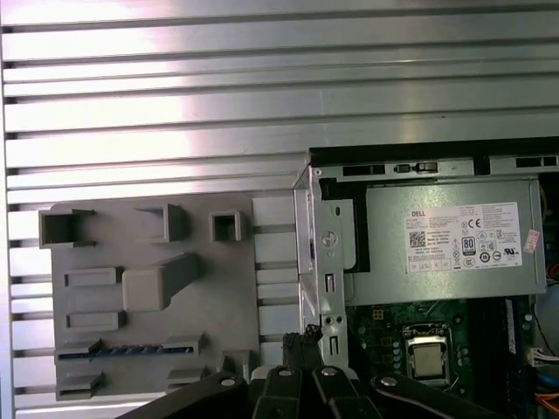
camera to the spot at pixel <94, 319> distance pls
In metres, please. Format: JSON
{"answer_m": 0.358}
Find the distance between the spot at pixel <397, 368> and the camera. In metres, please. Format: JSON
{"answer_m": 0.358}
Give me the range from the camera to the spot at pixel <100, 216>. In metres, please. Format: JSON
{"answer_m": 0.373}
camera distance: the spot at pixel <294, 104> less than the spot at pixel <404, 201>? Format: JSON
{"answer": false}
